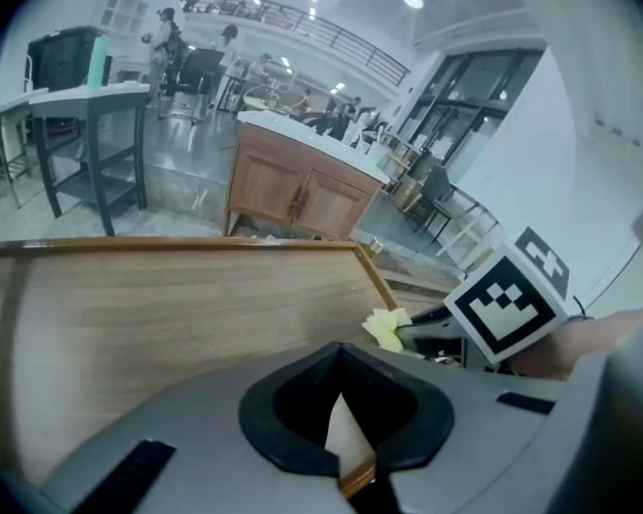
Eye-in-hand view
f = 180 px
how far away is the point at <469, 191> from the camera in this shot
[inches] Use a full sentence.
Relative to the camera, the point at <469, 191> sits at a depth of 78.5 in.
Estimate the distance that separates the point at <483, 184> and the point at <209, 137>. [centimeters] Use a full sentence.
The Euclidean distance from the point at <483, 184> to the point at <209, 137> measures 340.7 cm.
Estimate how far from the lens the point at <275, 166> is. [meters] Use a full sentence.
The distance from the camera to the point at <275, 166> is 0.603 m.
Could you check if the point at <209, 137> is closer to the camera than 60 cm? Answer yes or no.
No
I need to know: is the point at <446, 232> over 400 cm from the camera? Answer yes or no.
No
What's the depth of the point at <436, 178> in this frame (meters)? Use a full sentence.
The z-distance from the camera to the point at <436, 178> is 1.634 m.
